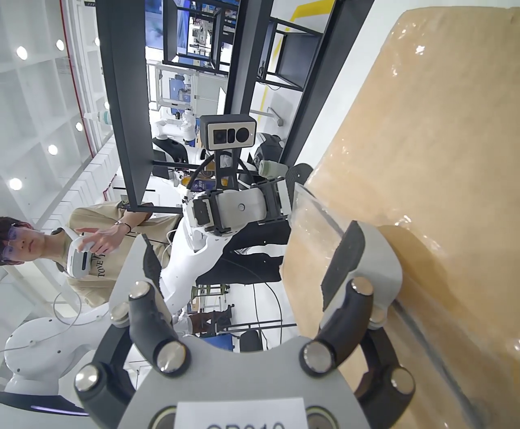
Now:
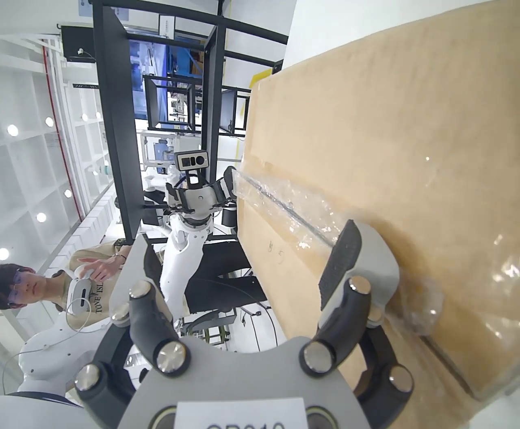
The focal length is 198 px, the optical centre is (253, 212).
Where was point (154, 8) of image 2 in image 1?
out of view
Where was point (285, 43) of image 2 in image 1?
out of view
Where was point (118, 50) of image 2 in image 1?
out of view
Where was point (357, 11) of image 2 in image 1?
out of view
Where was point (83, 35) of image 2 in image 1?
out of view
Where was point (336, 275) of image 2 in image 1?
on the gripper
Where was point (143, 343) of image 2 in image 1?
on the gripper
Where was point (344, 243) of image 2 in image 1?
on the gripper
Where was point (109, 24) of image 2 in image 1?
out of view
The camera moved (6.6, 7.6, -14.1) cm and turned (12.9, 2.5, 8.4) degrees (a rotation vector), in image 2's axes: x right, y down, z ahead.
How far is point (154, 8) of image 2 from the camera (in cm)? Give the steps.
Same point in image 1: out of view, so can't triangulate
Depth by eye ≈ 48.0 cm
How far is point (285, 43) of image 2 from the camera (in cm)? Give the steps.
Same point in image 1: out of view, so can't triangulate
Depth by eye ≈ 64.5 cm
